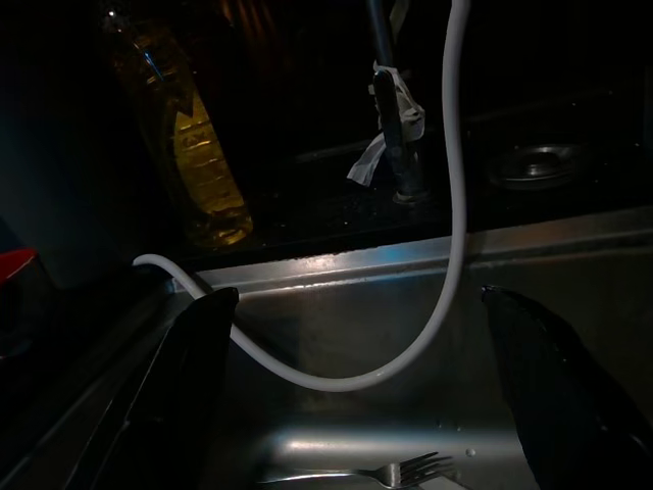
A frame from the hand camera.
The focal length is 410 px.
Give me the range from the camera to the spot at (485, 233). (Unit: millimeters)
Roughly 325 millimeters.

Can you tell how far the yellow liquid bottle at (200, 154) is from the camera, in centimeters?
About 40 centimeters.

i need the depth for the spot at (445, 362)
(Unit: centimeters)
It's roughly 36 centimeters from the lens.

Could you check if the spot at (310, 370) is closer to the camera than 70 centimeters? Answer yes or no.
yes

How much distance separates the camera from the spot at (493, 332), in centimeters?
Its depth is about 10 centimeters.

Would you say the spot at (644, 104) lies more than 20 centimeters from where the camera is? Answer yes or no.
yes

